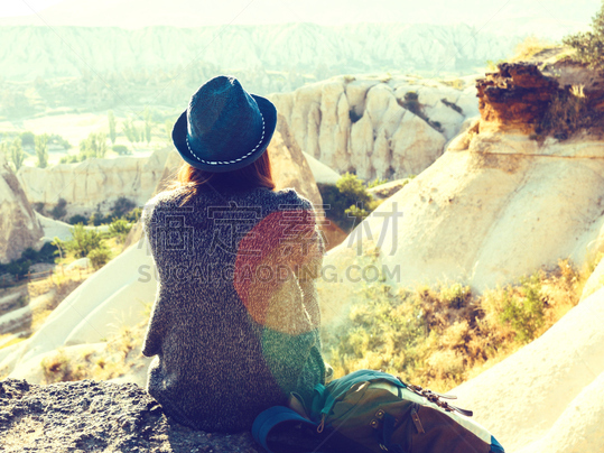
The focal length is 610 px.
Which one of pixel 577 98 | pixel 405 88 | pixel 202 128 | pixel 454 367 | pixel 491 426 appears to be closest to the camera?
pixel 202 128

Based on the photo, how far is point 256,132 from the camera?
2377mm

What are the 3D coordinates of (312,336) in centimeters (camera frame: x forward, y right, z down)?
(251, 4, 46)

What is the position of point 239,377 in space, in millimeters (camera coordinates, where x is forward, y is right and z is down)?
(2389, -249, 598)

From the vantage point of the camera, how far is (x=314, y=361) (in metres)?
2.57

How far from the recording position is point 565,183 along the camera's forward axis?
808cm

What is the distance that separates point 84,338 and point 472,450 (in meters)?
9.08

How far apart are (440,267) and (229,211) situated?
21.9ft

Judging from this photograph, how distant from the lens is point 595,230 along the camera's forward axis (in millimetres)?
7554

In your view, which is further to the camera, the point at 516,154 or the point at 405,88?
the point at 405,88

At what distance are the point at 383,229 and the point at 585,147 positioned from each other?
310cm

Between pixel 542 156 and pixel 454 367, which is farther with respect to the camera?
pixel 542 156

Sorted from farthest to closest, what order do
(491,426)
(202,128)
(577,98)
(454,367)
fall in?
(577,98) > (454,367) > (491,426) > (202,128)

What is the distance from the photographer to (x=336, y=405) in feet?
7.58

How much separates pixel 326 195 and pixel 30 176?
28.0m

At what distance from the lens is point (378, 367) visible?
273 inches

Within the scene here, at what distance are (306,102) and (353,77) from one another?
3589mm

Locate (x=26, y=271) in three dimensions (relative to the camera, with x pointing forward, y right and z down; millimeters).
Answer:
(22164, -10288, 1690)

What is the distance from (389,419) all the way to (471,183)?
23.6 feet

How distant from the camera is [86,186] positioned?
37538 millimetres

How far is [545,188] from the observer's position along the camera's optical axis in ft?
27.0

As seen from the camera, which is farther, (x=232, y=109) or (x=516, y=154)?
(x=516, y=154)

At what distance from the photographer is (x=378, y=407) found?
89.3 inches
